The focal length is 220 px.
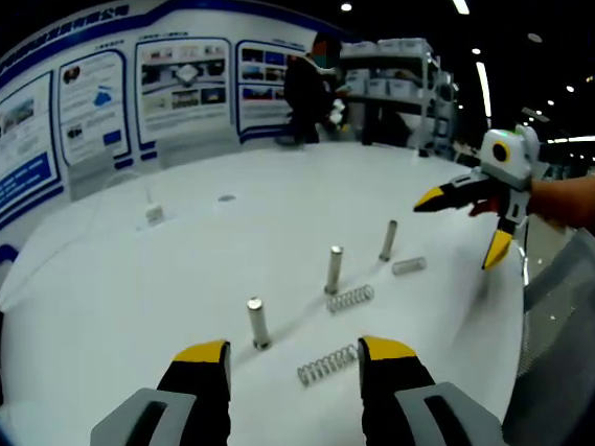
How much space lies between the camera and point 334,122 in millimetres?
1437

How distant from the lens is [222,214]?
1.356ft

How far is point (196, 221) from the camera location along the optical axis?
388 mm

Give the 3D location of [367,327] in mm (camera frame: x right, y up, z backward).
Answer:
(70, -102, -194)

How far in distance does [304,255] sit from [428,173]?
786mm

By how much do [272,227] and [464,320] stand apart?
31.9 centimetres

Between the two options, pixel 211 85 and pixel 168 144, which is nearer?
pixel 168 144

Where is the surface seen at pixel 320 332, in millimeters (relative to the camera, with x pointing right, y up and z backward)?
(23, -103, -191)

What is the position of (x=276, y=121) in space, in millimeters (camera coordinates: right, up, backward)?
(-230, 1167, -2354)

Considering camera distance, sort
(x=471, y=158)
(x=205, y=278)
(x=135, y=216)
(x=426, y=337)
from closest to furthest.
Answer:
1. (x=426, y=337)
2. (x=205, y=278)
3. (x=135, y=216)
4. (x=471, y=158)

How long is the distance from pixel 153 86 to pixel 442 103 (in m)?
3.614

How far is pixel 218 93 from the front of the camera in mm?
1797

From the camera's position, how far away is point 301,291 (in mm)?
240

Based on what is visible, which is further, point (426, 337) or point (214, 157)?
point (214, 157)

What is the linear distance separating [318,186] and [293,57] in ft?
7.975

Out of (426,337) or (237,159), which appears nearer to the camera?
(426,337)

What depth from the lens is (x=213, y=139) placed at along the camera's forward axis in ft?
3.318

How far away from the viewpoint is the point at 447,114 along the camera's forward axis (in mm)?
2524

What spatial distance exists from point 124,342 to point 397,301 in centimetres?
30.4

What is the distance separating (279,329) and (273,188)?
15.89 inches

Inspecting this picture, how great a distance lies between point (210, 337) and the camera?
179 mm

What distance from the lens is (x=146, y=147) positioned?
1570mm

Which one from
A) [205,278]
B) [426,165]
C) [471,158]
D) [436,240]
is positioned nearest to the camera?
[205,278]
